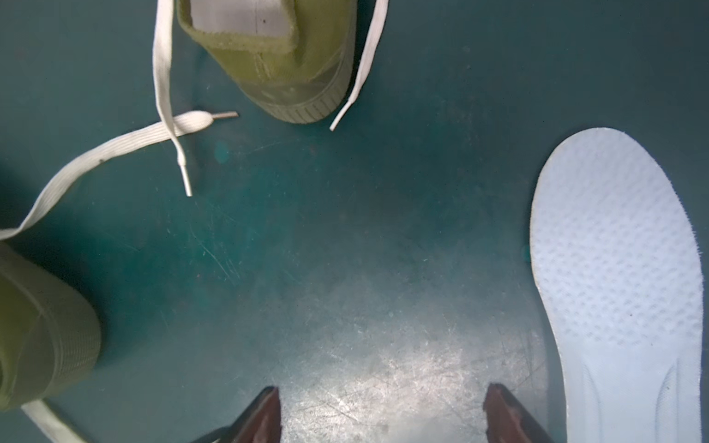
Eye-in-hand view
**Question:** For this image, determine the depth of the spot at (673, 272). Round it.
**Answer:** Approx. 6 inches

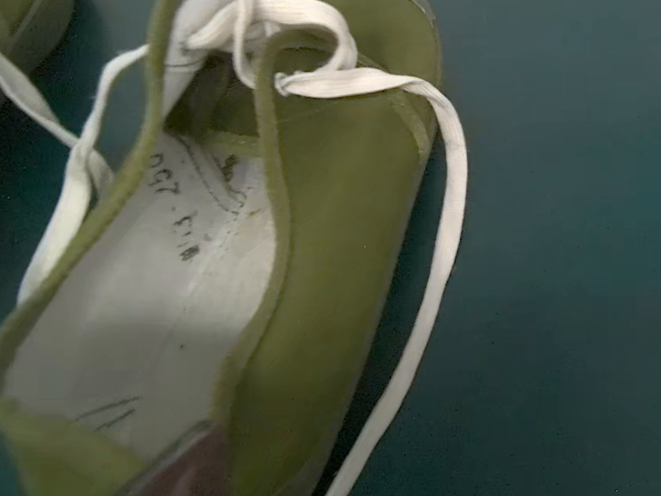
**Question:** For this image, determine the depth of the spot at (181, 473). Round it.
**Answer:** Approx. 4 inches

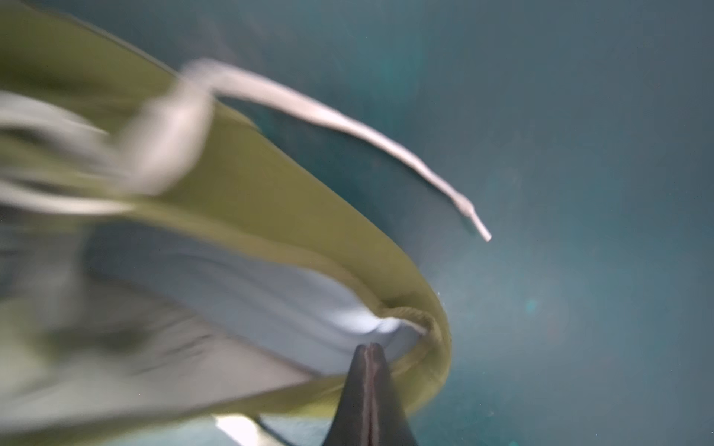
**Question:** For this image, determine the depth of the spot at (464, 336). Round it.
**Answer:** Approx. 7 inches

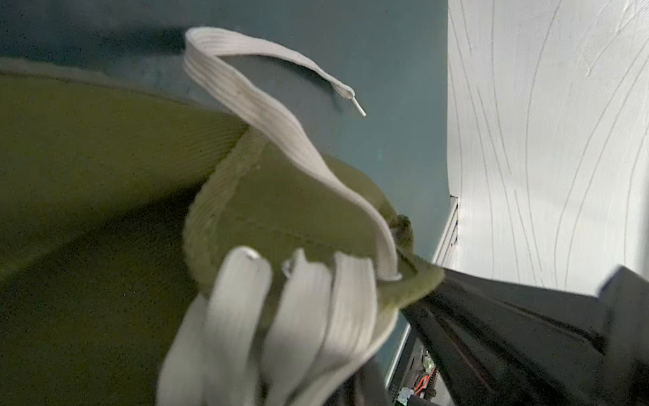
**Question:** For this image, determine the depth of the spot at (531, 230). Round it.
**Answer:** Approx. 23 inches

